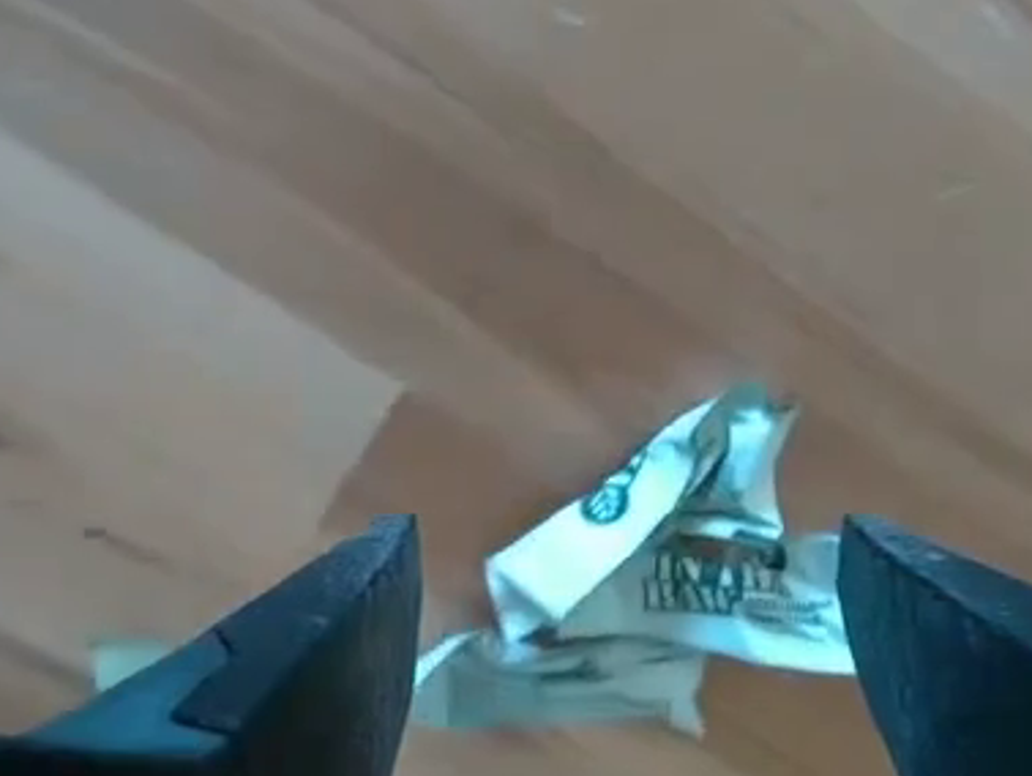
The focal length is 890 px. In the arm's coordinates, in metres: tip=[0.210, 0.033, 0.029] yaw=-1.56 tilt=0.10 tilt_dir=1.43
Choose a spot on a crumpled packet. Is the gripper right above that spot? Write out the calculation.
Crumpled packet: pixel (681, 558)
Going straight down, the gripper lands at: (648, 419)
Error right in the image ~ 0.006 m
Error up in the image ~ -0.022 m
Image right, in the arm's axes = (cos(yaw), sin(yaw)) = (cos(-1.56), sin(-1.56)) = (0.011, -1.000)
Image up, in the arm's axes = (-sin(yaw), cos(yaw)) = (1.000, 0.011)
Move = error right * image right + error up * image up = 0.006 * (0.011, -1.000) + (-0.022) * (1.000, 0.011) = (-0.022, -0.006) m
Goal = tip + move = (0.210, 0.033) + (-0.022, -0.006) = (0.188, 0.027) m
Length of the move = sqrt((-0.022)**2 + (-0.006)**2) = 0.023 m
Lined up (within 0.02 m)? 0.023 >= 0.02, so no
